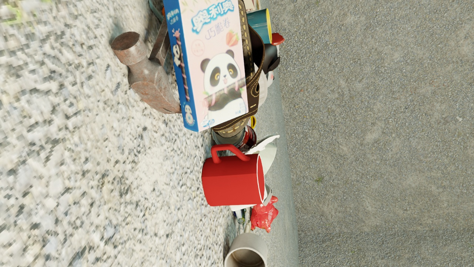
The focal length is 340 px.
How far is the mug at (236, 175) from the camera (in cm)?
60.4
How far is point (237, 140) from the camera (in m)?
0.68
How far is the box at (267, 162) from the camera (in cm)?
71.2
